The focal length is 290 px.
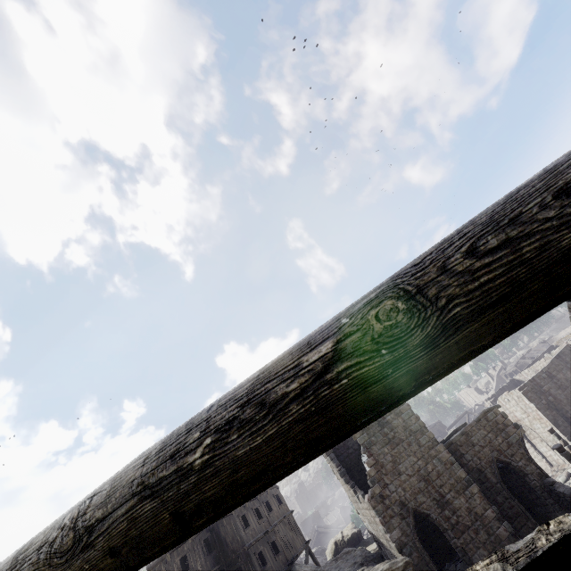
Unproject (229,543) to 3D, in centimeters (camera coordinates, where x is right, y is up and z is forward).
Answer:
(-436, -2019, 2231)

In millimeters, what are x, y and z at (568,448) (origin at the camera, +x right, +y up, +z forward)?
(22092, -12698, 22266)

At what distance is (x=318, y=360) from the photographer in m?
1.14

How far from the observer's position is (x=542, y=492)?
17656mm

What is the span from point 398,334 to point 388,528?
20786 mm

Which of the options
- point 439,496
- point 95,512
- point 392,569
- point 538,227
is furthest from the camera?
point 439,496

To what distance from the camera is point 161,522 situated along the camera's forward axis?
1.25 metres

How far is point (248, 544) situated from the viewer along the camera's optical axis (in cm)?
2197

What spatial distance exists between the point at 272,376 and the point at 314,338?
0.24 m

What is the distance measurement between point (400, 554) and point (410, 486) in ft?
10.7

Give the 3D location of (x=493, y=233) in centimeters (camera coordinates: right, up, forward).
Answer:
(73, 18, 100)

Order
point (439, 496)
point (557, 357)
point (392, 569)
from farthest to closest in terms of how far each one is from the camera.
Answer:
point (557, 357) → point (439, 496) → point (392, 569)

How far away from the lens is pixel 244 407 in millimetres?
1218

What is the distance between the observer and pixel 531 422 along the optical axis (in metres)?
28.0

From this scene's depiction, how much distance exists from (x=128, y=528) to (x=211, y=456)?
0.54 m

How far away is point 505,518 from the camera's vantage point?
16.9m

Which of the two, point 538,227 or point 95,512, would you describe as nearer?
point 538,227

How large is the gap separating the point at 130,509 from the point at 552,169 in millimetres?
2226

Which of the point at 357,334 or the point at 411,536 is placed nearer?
the point at 357,334

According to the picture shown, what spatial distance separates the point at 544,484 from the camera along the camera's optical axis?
58.7 ft

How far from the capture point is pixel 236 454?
1.16m

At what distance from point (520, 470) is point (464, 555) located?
6.88m

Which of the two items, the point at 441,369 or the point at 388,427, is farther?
the point at 388,427
